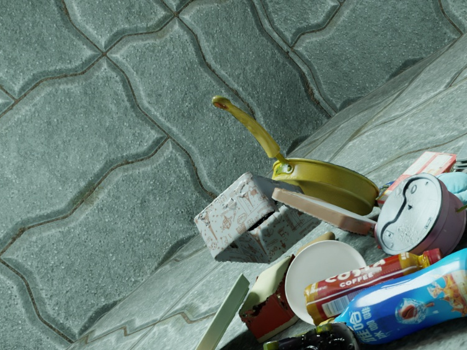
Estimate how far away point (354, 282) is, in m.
0.67
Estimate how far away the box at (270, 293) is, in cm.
96.1
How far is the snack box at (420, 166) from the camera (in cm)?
99.5
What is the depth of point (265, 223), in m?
0.82
